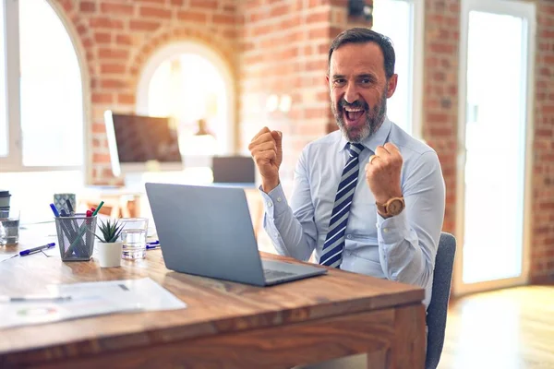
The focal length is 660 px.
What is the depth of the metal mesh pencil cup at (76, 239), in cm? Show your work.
Opposite edges: (76, 213), (76, 261)
Real size parallel to the image plane ≈ 11.6 cm
Size in pixels = 261 - 213 = 48 px
Depth = focal length · real size / size in pixels = 660 · 11.6 / 48 = 159.5 cm
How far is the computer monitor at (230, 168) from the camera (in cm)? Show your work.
Opposite edges: (211, 168), (255, 169)
Real size parallel to the image plane ≈ 28.7 cm
Size in pixels = √((255 - 211)² + (169 - 168)²) = 44 px
Depth = focal length · real size / size in pixels = 660 · 28.7 / 44 = 430.5 cm
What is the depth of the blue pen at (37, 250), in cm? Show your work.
Opposite edges: (18, 254), (55, 244)
Real size parallel to the image plane ≈ 10.1 cm
Size in pixels = √((55 - 18)² + (254 - 244)²) = 38 px
Depth = focal length · real size / size in pixels = 660 · 10.1 / 38 = 175.4 cm
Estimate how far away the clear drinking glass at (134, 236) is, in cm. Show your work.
Opposite edges: (134, 217), (134, 259)
Real size parallel to the image plane ≈ 10.5 cm
Size in pixels = 259 - 217 = 42 px
Depth = focal length · real size / size in pixels = 660 · 10.5 / 42 = 165.0 cm
